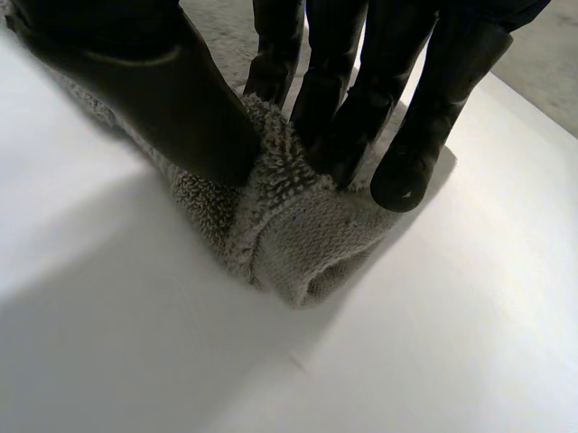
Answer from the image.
**Question:** Tell me how far into the scene the surface at x=570, y=98 sits, measured from the camera. Report lengths in inches. Return JSON.
**Answer:** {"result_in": 21.6}

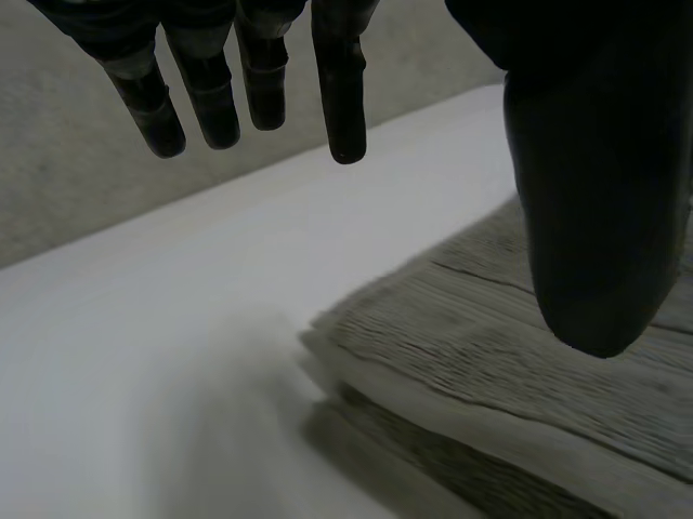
**Question:** Tell me how far into the scene the surface at x=188, y=218 sits, measured from the camera. Report lengths in inches. Return JSON.
**Answer:** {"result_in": 22.1}

